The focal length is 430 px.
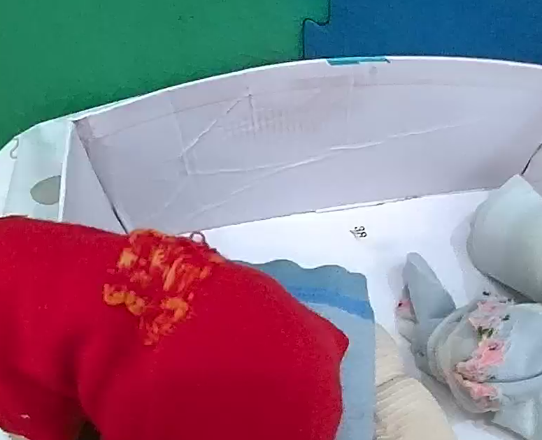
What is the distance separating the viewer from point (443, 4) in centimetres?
34.5

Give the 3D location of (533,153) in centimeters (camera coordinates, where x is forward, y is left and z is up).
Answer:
(27.1, -19.4, 5.7)

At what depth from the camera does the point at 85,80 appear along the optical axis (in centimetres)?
35.5

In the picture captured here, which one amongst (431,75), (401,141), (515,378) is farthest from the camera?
(401,141)

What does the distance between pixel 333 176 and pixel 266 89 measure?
3.00 inches

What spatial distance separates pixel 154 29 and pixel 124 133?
7.15 inches

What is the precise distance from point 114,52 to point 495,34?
1.207 ft

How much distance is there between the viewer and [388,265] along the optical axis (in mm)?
262

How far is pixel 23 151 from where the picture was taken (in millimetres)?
321

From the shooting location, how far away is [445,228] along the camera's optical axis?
277mm

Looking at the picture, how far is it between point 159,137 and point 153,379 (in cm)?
15.5

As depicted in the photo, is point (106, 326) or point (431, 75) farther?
point (431, 75)

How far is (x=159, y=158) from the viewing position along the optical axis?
22.3 centimetres

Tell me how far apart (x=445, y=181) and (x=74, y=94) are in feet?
1.06

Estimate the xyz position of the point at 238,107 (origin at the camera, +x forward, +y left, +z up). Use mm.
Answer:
(210, 15, 56)

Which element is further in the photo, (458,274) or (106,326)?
(458,274)

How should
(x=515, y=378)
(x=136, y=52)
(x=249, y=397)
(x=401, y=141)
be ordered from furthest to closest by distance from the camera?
(x=136, y=52) → (x=401, y=141) → (x=515, y=378) → (x=249, y=397)

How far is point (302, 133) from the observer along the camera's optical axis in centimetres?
23.1

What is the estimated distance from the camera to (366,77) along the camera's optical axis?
0.21 metres

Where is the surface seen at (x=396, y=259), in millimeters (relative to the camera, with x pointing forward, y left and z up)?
(264, -80, -22)

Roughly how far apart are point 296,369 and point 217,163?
0.551 ft

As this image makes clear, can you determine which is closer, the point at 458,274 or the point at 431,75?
the point at 431,75

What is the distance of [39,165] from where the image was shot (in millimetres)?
312
